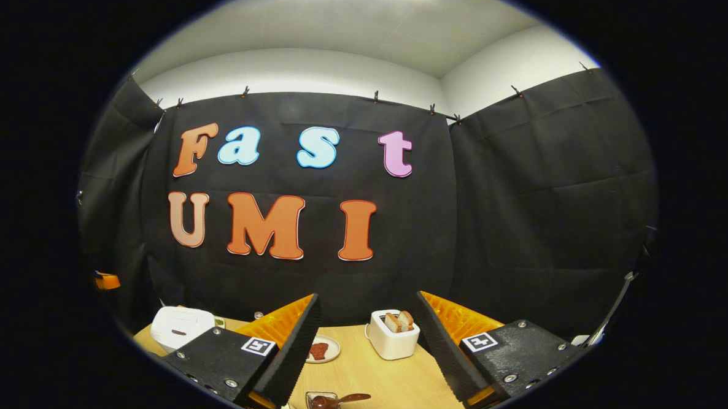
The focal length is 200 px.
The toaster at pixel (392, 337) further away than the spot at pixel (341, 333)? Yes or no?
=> no
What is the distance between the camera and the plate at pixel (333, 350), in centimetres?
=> approx. 51.6 centimetres
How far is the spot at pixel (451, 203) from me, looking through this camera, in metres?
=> approx. 0.977 metres
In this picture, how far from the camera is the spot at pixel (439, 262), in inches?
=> approx. 35.3 inches
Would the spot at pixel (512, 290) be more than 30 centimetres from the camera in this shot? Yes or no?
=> yes
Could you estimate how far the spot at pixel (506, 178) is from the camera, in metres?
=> approx. 0.763 metres
